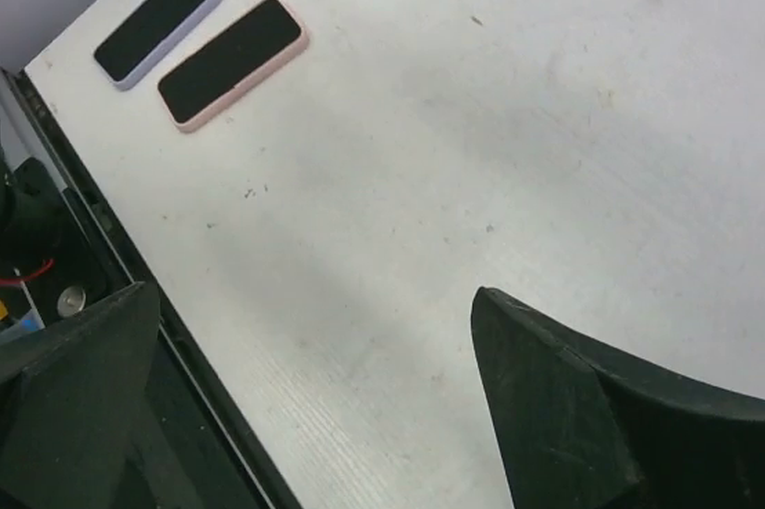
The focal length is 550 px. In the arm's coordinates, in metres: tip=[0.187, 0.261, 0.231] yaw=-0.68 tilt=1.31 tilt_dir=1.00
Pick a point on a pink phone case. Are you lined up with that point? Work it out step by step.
Pink phone case: at (303, 42)
Going straight down, the gripper lands at: (448, 398)
Gap right in the image ≈ -0.102 m
Gap up in the image ≈ 0.315 m
Image right, in the arm's axes = (cos(yaw), sin(yaw)) = (cos(-0.68), sin(-0.68)) = (0.778, -0.629)
Image up, in the arm's axes = (-sin(yaw), cos(yaw)) = (0.629, 0.778)
Move = gap right × image right + gap up × image up = -0.102 × (0.778, -0.629) + 0.315 × (0.629, 0.778) = (0.119, 0.309) m
Goal = tip + move = (0.187, 0.261) + (0.119, 0.309) = (0.306, 0.570) m
Length of the move = √(0.119² + 0.309²) = 0.331 m
Lined up (within 0.02 m)? 0.331 ≥ 0.02, so no
